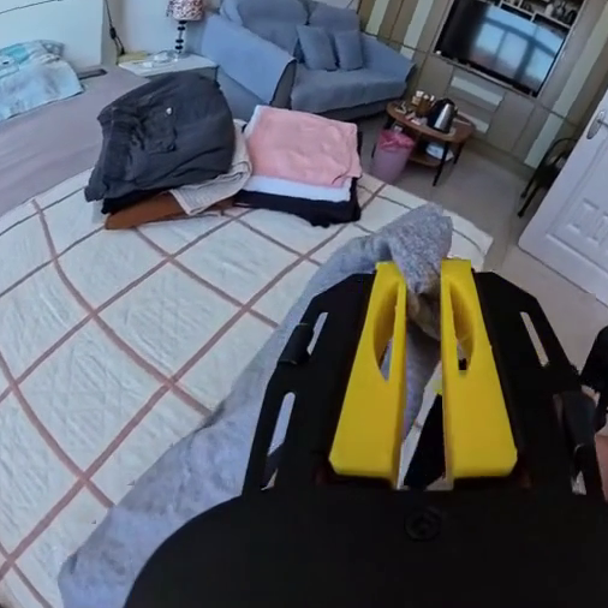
Along the camera's viewing axis, the surface at x=517, y=433 is 0.06 m out.
Measured from the camera, the surface at x=554, y=59 is 2.32 m away.
Along the camera's viewing axis, the surface at x=480, y=46 is 2.74 m out.
